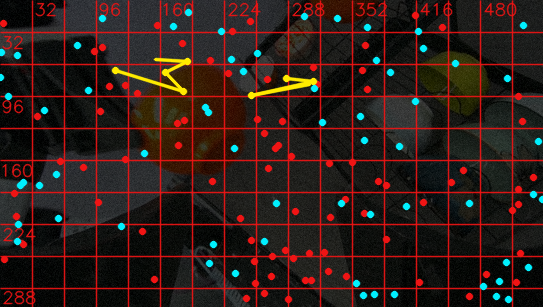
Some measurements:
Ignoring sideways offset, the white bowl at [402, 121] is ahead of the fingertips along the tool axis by 219 millimetres.
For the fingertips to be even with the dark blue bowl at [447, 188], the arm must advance 101 millimetres.
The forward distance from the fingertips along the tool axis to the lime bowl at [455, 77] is 253 millimetres.
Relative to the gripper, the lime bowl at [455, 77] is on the right.
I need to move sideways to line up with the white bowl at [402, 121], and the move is 202 millimetres right.
